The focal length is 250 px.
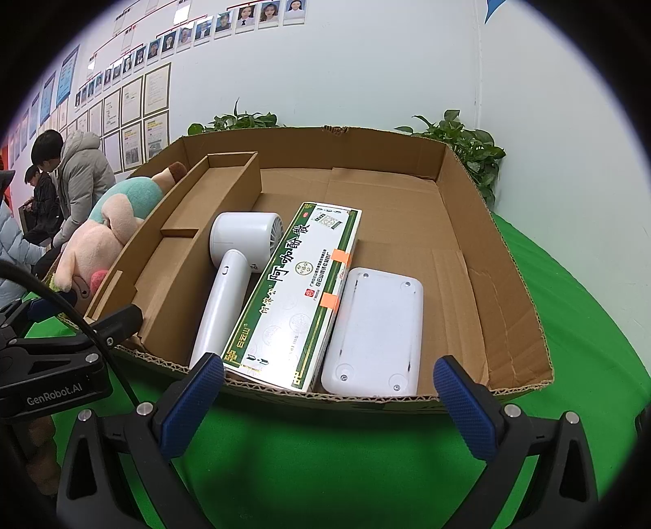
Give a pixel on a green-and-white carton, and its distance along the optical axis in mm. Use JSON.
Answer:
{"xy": [301, 285], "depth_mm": 177}

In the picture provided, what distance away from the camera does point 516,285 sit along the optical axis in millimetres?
153

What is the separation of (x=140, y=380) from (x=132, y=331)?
0.091m

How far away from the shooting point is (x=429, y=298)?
220mm

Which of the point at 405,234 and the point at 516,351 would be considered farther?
the point at 405,234

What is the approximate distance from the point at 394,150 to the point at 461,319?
0.273 metres

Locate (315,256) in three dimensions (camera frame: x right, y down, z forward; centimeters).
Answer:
(-0.8, -1.9, 19.4)

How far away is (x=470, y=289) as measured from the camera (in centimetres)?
22.4

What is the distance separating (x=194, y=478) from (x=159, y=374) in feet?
0.315

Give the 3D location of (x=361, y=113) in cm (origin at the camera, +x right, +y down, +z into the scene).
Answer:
(15.8, -75.8, 94.9)

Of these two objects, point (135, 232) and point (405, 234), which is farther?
point (405, 234)

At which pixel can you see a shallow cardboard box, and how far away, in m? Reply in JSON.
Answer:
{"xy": [513, 285], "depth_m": 0.157}

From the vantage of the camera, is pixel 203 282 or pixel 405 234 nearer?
pixel 203 282

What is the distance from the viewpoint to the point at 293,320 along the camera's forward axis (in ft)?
0.524

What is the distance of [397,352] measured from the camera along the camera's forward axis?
156mm

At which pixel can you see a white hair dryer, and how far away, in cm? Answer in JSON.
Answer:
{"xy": [232, 273], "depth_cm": 18.9}

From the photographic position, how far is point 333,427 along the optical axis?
154 mm

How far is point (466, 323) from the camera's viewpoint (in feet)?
0.659

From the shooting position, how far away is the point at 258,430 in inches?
5.83

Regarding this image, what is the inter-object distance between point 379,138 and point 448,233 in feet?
0.582

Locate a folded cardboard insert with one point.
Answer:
(179,252)
